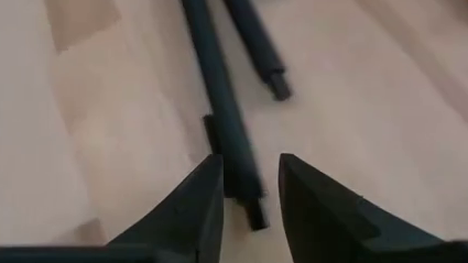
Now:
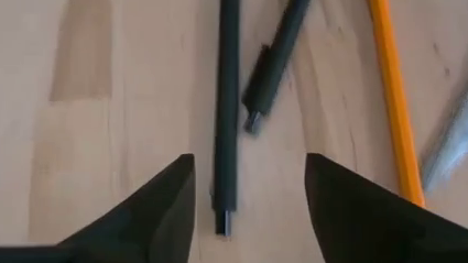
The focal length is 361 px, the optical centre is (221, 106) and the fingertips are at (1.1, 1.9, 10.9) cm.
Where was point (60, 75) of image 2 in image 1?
[58, 23]
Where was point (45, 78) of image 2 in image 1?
[44, 32]
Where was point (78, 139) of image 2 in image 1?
[104, 73]
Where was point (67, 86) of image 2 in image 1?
[70, 29]
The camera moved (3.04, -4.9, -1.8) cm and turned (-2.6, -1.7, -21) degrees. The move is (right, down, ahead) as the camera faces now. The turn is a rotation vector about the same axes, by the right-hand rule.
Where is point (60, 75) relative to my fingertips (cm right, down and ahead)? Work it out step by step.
Same point in image 1: (58, 23)
Lens distortion: small
Corrected for the turn = (58, 23) rotated by (2.6, 1.7, 21) degrees = (112, -44)
Disparity in y = -44 - 75 = -119 px
Pixels from centre = -44 - 106 = -150 px
Depth = (focal length · move down - pixels from centre · move ahead) / disparity = (361 · (-4.9) - (-150) · (-1.8)) / (-119) = (-1768.9 - 270) / (-119) = -2038.9 / (-119) = 17.1 cm
Right of the camera = (x - centre x) · depth / focal length = (60 - 221) · 17.1 / 361 = -7.6 cm
Down from the camera = (y - centre y) · depth / focal length = (75 - 106) · 17.1 / 361 = -1.5 cm
Offset = (right, down, depth) - fingertips = (-7.6, -1.5, 17.1) - (1.1, 1.9, 10.9) = (-8.7, -3.4, 6.2) cm
Between the fingers? no
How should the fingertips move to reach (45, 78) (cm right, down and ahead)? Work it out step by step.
Same point in image 1: (44, 32)
Lens distortion: small
Corrected for the turn = (44, 32) rotated by (2.6, 1.7, 21) degrees = (96, -41)
Disparity in y = -41 - 78 = -119 px
Pixels from centre = -41 - 106 = -147 px
Depth = (focal length · move down - pixels from centre · move ahead) / disparity = (361 · (-4.9) - (-147) · (-1.8)) / (-119) = (-1768.9 - 264.6) / (-119) = -2033.5 / (-119) = 17.1 cm
Right of the camera = (x - centre x) · depth / focal length = (45 - 221) · 17.1 / 361 = -8.3 cm
Down from the camera = (y - centre y) · depth / focal length = (78 - 106) · 17.1 / 361 = -1.3 cm
Offset = (right, down, depth) - fingertips = (-8.3, -1.3, 17.1) - (1.1, 1.9, 10.9) = (-9.4, -3.2, 6.2) cm
Between the fingers? no
